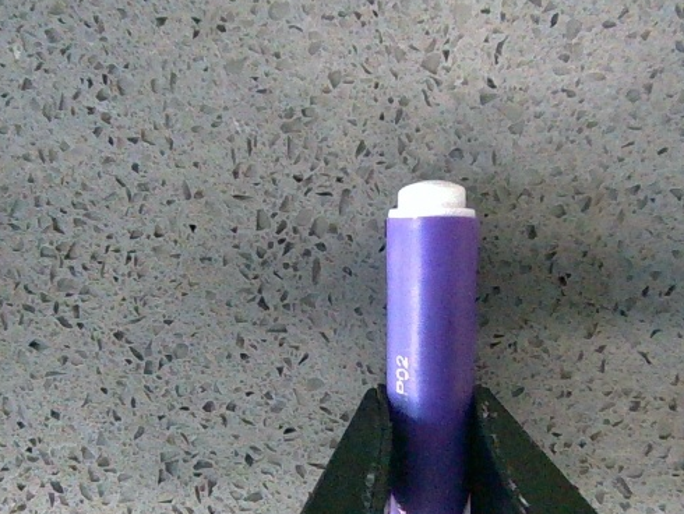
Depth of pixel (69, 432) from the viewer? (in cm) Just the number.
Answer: 10.7
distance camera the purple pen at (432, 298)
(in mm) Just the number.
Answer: 88
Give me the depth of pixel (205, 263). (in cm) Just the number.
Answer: 10.4
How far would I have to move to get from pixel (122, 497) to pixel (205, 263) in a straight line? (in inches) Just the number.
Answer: 1.9
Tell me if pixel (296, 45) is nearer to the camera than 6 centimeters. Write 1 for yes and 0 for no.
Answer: 0
